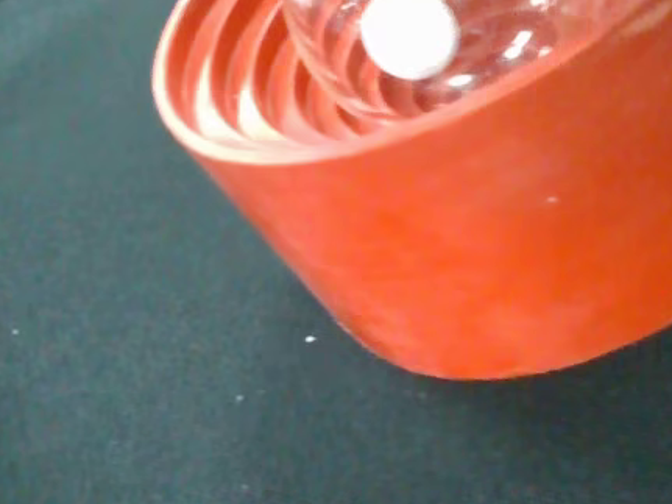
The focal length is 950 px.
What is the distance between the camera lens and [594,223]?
0.121 metres

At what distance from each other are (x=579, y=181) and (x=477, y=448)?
0.044m

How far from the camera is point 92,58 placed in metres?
0.295

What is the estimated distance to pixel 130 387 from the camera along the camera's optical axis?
18.5 cm

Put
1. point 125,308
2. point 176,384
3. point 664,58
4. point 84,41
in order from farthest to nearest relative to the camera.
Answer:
point 84,41 > point 125,308 > point 176,384 > point 664,58

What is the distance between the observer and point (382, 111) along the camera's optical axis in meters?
0.142

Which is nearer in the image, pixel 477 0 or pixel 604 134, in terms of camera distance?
pixel 604 134

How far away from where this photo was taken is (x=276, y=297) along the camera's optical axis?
182mm

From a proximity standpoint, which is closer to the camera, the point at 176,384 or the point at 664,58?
the point at 664,58

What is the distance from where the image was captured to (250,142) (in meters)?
0.139

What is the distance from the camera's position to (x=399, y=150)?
0.112 metres

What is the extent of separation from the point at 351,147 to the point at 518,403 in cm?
5.0

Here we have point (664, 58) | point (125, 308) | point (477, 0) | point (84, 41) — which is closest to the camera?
point (664, 58)

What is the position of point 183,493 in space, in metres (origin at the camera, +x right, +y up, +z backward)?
(-0.026, -0.041, -0.161)

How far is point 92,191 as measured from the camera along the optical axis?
0.242 metres

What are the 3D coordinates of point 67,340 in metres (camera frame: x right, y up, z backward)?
(-0.057, -0.019, -0.205)

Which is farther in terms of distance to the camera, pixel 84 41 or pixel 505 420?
pixel 84 41

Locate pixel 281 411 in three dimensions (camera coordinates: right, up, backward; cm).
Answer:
(-0.9, -2.7, -16.2)

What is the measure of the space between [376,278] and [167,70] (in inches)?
1.99

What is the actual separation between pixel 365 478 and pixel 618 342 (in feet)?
0.140

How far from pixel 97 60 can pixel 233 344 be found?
0.479ft

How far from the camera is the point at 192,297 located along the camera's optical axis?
0.194 m

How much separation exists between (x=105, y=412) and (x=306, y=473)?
0.170ft
